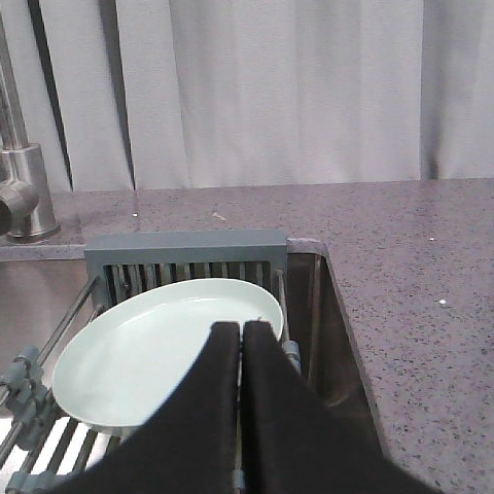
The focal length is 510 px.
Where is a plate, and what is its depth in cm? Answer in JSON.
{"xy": [120, 367], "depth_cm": 41.1}
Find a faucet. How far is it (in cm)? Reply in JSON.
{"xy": [10, 205], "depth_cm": 46.3}
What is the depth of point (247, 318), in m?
0.440
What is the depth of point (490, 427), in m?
0.258
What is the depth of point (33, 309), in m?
0.524
